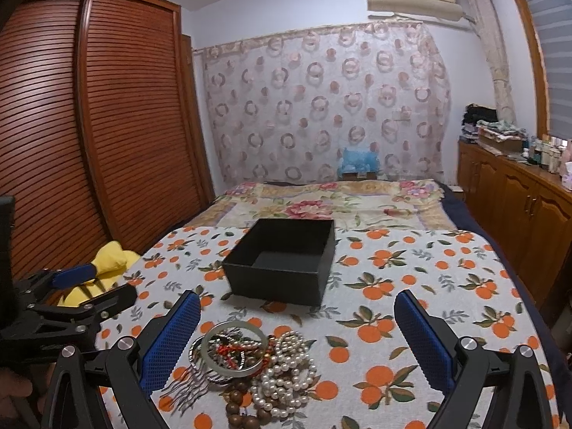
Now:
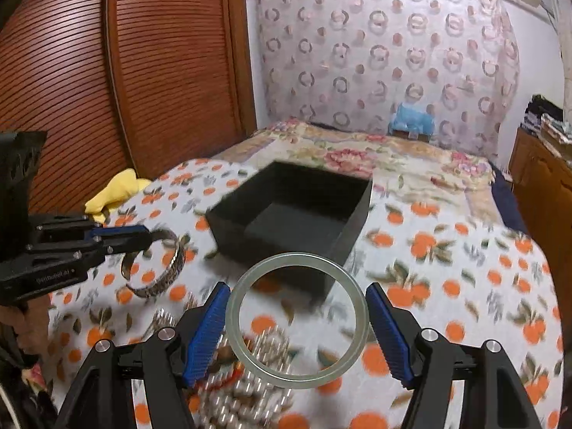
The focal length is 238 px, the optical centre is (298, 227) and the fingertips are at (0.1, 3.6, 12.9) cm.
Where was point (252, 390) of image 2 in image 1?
[287, 370]
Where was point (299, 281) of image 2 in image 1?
[299, 300]
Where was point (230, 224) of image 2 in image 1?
[244, 268]
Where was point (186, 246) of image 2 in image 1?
[201, 294]
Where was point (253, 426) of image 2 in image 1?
[297, 396]
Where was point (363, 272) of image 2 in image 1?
[342, 285]
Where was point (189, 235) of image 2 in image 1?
[202, 286]
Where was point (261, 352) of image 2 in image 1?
[284, 348]
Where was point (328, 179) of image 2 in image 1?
[302, 225]
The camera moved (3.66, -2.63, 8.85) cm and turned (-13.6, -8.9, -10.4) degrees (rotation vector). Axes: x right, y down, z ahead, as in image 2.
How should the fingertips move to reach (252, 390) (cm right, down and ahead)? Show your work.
Match in image 1: (287, 370)
Lens distortion: too large to triangulate
Depth by eye ≈ 12.6 cm
Right of the camera ≈ -3.0 cm
Down from the camera ≈ 10.7 cm
From the fingertips = (right, down, depth) - fingertips = (-3.0, 10.7, 12.6) - (0.1, 3.6, 12.9) = (-3.1, 7.1, -0.3) cm
Between the fingers? no
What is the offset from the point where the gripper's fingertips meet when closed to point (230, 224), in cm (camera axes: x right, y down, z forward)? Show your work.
Match in image 1: (244, 268)
Lens distortion: small
Corrected for the turn = (244, 268) rotated by (13.6, 8.9, 10.4) degrees = (281, 204)
Parallax in x = 281 - 230 = 51 px
Pixels from centre = 281 - 298 = -17 px
Depth = (focal length * move right - pixels from centre * move ahead) / parallax = (238 * 3.66 - (-17) * 8.85) / 51 = (871.08 - (-150.45)) / 51 = 1021.53 / 51 = 20.0 cm
Right of the camera = (x - centre x) * depth / focal length = (230 - 298) * 20.0 / 238 = -5.7 cm
Down from the camera = (y - centre y) * depth / focal length = (224 - 227) * 20.0 / 238 = -0.3 cm
From the fingertips = (right, down, depth) - fingertips = (-5.7, -0.3, 20.0) - (0.1, 3.6, 12.9) = (-5.8, -3.9, 7.1) cm
Between the fingers? no
